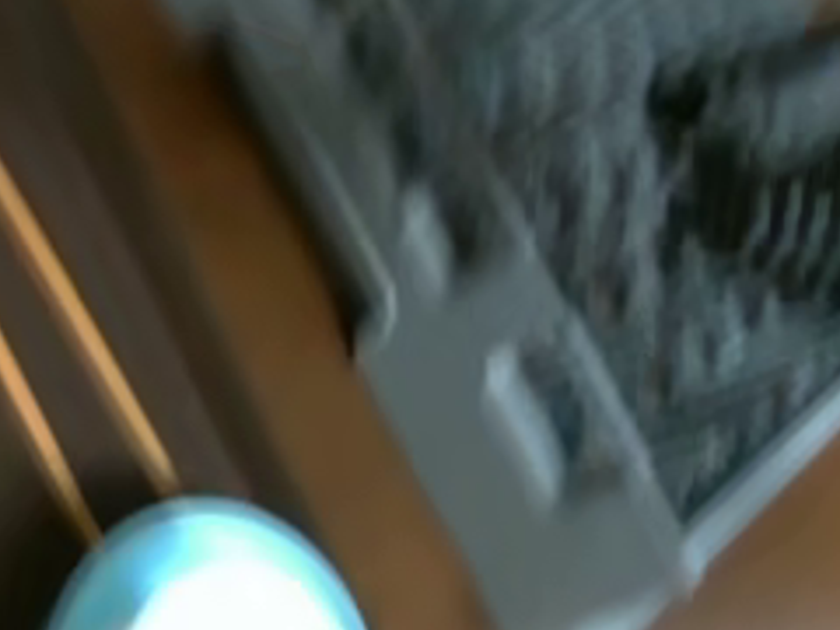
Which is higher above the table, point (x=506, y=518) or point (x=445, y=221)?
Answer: point (x=445, y=221)
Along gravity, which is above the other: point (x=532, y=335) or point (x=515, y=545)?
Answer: point (x=532, y=335)
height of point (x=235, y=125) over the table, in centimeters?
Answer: roughly 0.0 cm
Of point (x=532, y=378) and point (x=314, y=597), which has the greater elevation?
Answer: point (x=532, y=378)
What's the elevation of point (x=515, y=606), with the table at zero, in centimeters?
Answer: roughly 1.6 cm
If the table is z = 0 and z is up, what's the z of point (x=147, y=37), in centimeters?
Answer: roughly 0.0 cm
